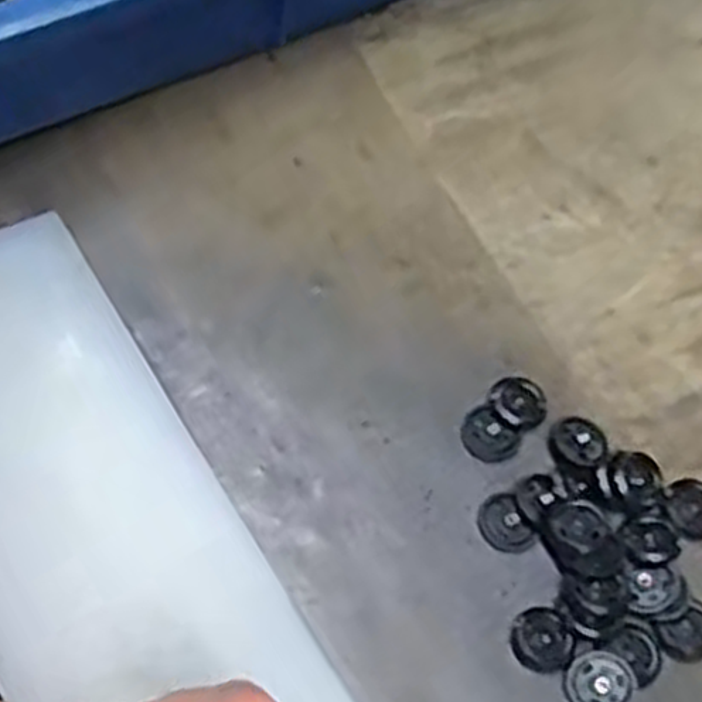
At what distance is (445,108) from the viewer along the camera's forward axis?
435 mm

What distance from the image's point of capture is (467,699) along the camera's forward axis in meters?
0.340

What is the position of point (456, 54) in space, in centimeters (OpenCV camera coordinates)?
(4.0, -11.8, 44.6)

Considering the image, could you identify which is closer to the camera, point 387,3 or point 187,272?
point 187,272

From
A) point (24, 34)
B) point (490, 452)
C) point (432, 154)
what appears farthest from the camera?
point (432, 154)

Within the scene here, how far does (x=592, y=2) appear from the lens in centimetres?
46.1

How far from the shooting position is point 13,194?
0.396 m

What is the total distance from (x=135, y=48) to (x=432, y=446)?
0.571 ft

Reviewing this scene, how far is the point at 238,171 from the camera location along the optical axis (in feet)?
1.340

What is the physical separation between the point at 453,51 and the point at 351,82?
0.045 meters

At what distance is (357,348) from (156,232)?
8.7 cm

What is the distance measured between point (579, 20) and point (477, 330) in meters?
0.147

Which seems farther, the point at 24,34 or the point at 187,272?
the point at 187,272

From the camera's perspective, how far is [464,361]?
389 millimetres

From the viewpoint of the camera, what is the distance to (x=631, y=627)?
35.2 centimetres

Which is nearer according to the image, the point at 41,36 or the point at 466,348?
the point at 41,36

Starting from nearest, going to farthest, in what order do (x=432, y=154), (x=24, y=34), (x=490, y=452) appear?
1. (x=24, y=34)
2. (x=490, y=452)
3. (x=432, y=154)

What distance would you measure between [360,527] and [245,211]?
127mm

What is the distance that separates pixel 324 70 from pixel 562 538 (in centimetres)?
20.6

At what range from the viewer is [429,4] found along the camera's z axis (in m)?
0.452

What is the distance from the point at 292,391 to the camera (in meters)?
0.378

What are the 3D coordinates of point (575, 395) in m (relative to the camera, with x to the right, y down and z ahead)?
(0.077, 0.016, 0.388)

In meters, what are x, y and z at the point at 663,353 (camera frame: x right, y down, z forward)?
(0.109, 0.002, 0.401)
